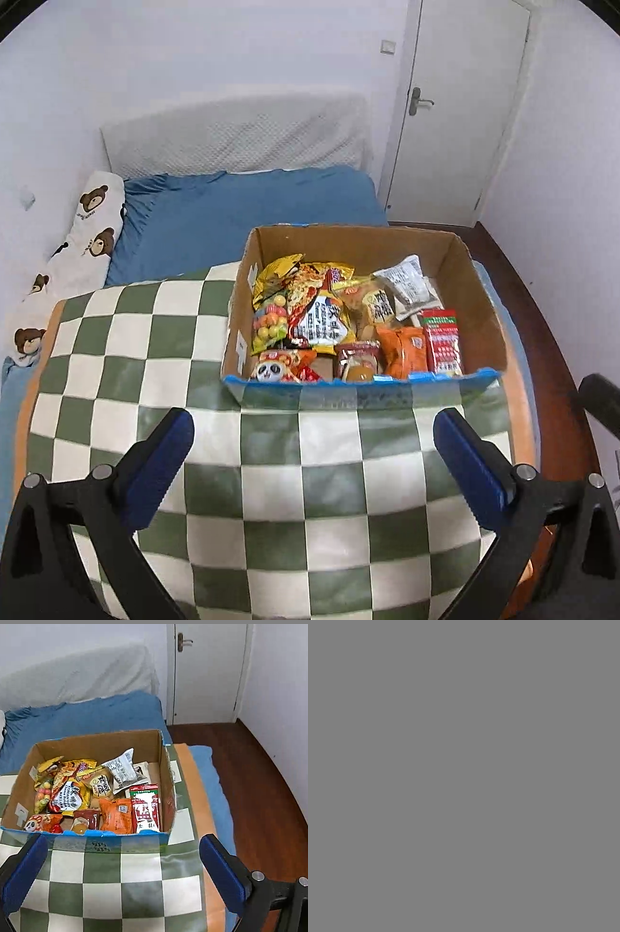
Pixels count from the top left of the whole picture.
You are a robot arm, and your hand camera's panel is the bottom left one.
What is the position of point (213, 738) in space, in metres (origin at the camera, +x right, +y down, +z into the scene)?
(0.628, -0.410, 1.877)

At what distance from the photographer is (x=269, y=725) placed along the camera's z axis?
153.9 cm

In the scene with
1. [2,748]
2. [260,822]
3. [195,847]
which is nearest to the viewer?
[195,847]

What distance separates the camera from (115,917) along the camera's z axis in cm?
27.0

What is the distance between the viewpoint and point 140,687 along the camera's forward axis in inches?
59.84

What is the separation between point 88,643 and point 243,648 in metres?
1.44

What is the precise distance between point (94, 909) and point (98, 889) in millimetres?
43

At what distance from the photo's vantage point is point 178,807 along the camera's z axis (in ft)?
1.30

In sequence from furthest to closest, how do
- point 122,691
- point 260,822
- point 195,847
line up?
point 122,691 → point 260,822 → point 195,847

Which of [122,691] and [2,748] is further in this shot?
[122,691]

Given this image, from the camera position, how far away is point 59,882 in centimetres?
30.6

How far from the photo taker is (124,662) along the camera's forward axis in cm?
133.6

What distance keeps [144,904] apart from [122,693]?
62.28 inches

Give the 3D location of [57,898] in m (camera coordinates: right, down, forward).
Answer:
(-0.181, 0.243, 0.284)

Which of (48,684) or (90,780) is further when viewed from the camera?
(48,684)

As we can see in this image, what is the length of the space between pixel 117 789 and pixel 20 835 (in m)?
0.22

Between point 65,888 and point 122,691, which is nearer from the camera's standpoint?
point 65,888

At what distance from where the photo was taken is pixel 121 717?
125.4 cm

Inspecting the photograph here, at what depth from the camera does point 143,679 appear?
1.47 metres

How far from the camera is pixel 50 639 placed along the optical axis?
1.05 m

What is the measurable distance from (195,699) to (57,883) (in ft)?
6.26

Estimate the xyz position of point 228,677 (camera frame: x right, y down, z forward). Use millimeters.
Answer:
(793, -1003, 1635)

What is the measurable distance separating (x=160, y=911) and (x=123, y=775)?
0.28m
